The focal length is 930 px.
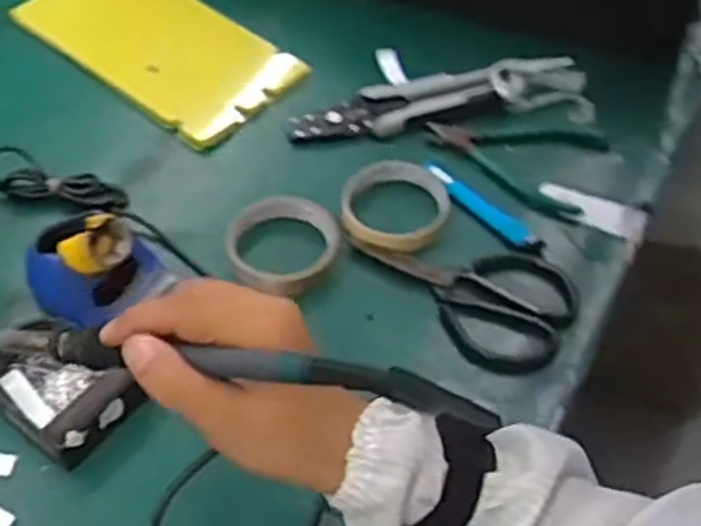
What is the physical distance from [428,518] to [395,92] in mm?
449

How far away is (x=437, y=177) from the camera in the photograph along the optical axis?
759 millimetres

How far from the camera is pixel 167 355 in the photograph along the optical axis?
423 mm

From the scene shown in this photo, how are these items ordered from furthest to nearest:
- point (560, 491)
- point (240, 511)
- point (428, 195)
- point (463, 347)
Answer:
1. point (428, 195)
2. point (463, 347)
3. point (240, 511)
4. point (560, 491)

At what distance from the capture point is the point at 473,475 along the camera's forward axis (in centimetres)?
47.3

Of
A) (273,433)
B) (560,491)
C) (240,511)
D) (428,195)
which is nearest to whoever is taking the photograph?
(273,433)

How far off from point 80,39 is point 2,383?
402mm

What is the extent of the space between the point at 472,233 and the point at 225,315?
0.329m

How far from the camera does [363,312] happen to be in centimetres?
68.7

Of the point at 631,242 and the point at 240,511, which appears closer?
the point at 240,511

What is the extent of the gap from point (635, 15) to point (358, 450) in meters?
0.517

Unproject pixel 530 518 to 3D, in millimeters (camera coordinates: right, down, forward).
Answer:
(86, 123, 458)

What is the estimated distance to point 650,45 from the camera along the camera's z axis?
0.813 meters

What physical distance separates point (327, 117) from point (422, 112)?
0.268 ft

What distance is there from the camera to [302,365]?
40.2 cm

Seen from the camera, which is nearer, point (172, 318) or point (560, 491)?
point (172, 318)

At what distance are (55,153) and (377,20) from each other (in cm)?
33.7

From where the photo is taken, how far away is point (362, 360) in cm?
66.4

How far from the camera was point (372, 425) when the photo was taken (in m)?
0.462

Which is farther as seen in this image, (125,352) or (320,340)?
(320,340)

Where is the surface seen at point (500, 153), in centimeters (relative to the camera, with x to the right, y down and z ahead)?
(12.4, -9.1, 78.0)

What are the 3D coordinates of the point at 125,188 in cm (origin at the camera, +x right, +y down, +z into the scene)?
(-19.0, -6.3, 77.3)

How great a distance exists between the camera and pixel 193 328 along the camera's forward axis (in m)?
0.432
